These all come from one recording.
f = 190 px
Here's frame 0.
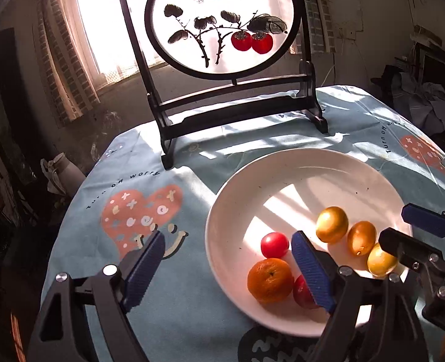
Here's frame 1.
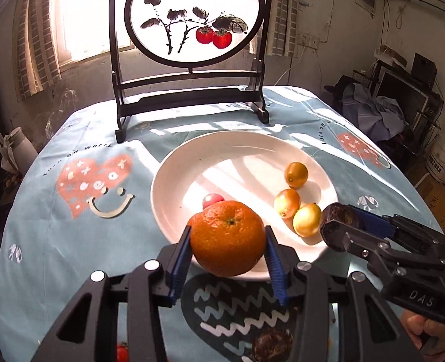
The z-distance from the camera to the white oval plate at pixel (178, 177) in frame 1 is 27.2cm.
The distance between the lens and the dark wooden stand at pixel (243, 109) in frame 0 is 39.2cm.
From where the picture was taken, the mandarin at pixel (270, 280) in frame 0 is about 14.4cm away.
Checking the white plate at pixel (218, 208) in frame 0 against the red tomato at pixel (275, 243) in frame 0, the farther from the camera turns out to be the white plate.
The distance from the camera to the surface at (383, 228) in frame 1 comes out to 11.9cm.
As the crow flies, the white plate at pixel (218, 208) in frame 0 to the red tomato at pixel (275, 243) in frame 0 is 8.4cm.
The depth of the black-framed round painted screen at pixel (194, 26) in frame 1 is 29.9cm.
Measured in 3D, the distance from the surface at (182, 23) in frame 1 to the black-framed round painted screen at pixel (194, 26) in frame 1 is 2.8cm.
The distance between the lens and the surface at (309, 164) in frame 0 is 26.9cm.
